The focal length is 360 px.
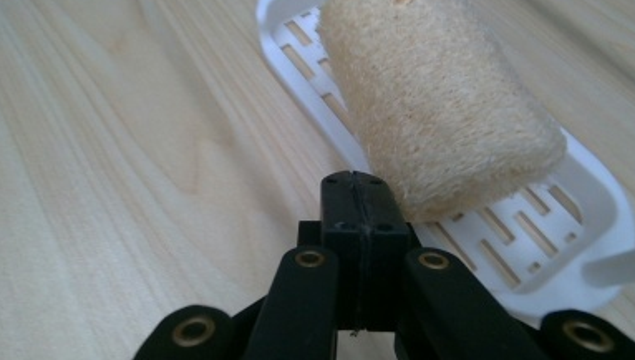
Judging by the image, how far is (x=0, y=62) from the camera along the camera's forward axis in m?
0.16

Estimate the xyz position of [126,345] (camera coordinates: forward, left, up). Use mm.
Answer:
(113, 60, -52)

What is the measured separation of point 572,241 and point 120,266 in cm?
15.6

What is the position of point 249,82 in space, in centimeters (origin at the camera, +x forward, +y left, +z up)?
(15.4, 2.9, 4.2)

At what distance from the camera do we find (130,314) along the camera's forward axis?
117 millimetres

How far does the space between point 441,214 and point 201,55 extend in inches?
4.87

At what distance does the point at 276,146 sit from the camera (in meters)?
0.14

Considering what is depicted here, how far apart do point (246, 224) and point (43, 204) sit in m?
0.08

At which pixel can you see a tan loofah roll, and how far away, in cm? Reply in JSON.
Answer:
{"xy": [435, 92], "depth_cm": 9.7}

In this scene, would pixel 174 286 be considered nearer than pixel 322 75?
Yes

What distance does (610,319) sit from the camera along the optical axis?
117 mm

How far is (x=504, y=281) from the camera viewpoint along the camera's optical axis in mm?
119

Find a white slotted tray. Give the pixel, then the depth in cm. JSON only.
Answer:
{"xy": [534, 249], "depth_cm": 12.3}

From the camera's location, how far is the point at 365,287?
2.96 inches

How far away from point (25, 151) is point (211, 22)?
0.311ft

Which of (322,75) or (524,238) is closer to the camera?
(524,238)

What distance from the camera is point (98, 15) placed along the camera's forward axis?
16.9cm

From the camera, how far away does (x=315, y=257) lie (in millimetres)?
70
